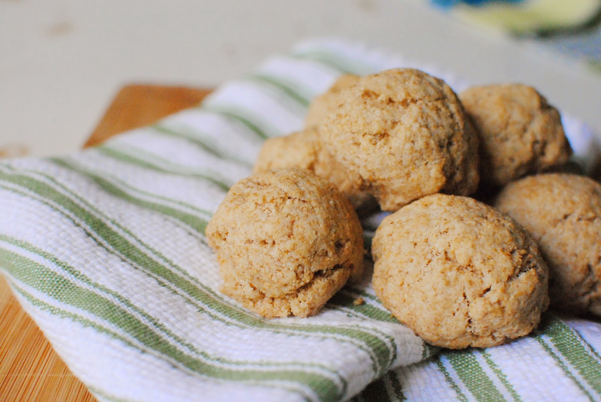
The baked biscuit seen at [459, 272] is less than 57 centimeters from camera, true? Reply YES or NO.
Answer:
YES
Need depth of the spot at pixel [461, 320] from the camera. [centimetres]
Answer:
24.2 centimeters
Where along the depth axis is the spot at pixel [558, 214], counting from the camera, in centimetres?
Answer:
27.0 centimeters
